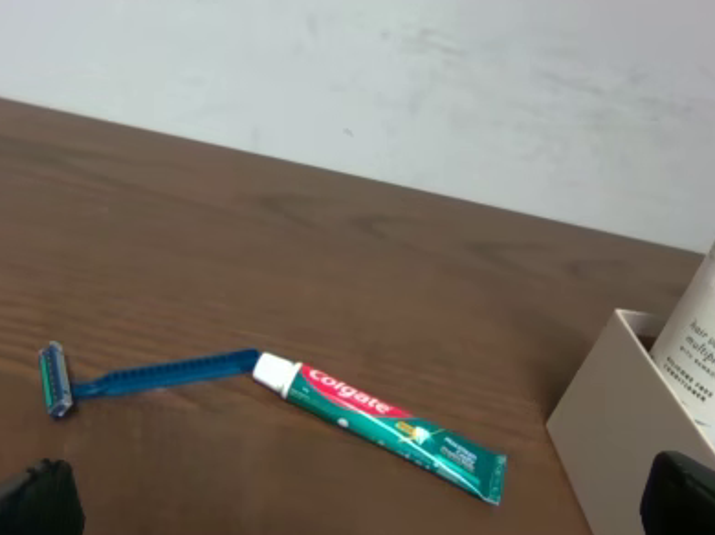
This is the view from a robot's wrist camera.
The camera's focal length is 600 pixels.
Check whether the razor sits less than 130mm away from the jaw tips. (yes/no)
No.
